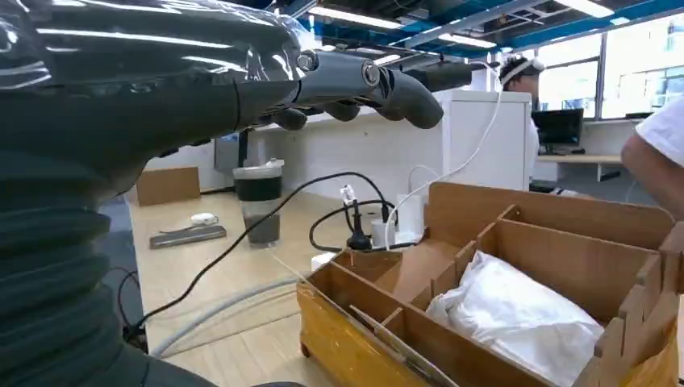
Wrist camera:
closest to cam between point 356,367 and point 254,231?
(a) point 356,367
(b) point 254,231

a

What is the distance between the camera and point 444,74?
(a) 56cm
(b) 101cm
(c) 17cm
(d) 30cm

a

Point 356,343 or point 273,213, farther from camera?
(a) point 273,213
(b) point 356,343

a

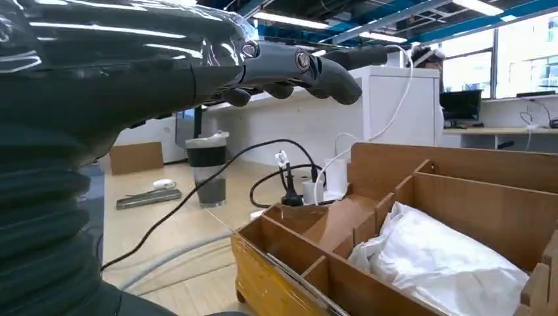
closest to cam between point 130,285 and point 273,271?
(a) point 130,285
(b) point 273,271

b

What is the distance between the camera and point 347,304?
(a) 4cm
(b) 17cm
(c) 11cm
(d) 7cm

b

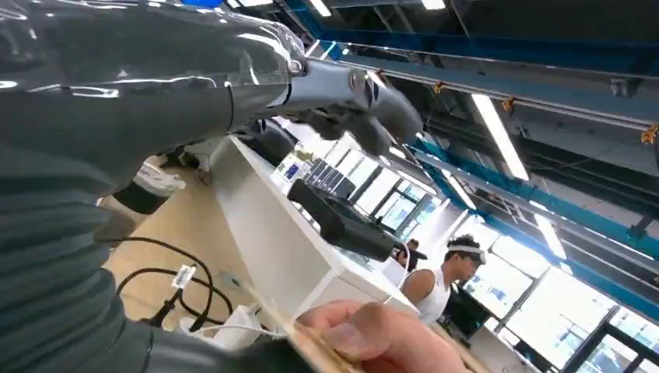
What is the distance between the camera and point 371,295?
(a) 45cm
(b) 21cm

a

